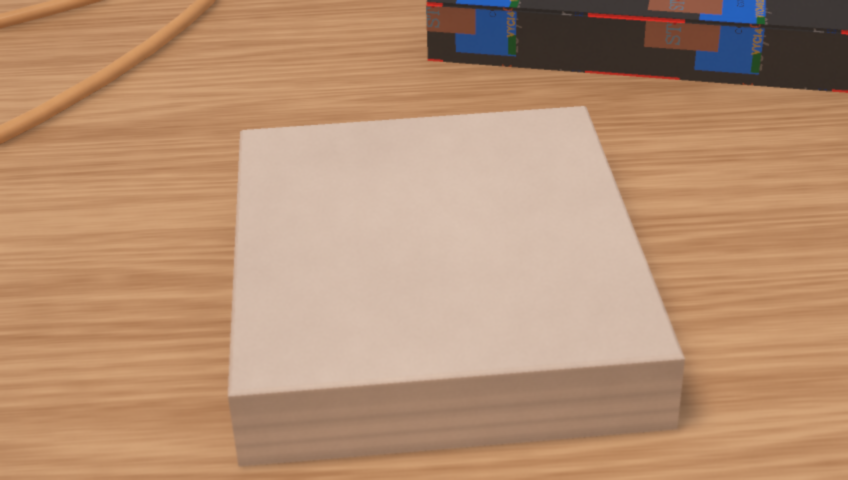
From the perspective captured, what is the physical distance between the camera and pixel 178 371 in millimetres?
312

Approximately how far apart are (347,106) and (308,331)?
140 mm

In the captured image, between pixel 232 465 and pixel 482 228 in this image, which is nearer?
pixel 232 465

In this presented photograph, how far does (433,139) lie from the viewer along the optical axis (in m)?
0.353

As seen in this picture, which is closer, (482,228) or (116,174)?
(482,228)

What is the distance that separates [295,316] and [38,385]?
66mm

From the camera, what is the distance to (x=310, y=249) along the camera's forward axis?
0.313 metres

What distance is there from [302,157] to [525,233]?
68 mm

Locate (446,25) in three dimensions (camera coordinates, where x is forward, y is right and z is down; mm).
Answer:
(429, 7, -70)

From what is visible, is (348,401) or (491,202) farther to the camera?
(491,202)

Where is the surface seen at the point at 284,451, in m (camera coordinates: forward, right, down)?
(0.283, -0.030, 0.045)

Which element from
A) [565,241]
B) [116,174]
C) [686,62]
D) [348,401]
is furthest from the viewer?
[686,62]

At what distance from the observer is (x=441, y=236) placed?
316mm

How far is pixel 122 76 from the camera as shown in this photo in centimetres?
43.5

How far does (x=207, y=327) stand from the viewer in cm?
32.5

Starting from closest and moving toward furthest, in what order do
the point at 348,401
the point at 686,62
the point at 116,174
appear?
the point at 348,401 < the point at 116,174 < the point at 686,62

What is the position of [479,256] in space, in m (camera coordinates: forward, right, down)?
(0.309, 0.013, 0.004)

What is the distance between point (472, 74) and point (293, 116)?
0.061 m

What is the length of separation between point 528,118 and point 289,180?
6.9 centimetres

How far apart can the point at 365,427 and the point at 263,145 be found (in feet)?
0.335

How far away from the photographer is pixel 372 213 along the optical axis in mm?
325

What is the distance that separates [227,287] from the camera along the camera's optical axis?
0.338 meters

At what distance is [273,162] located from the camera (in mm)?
346
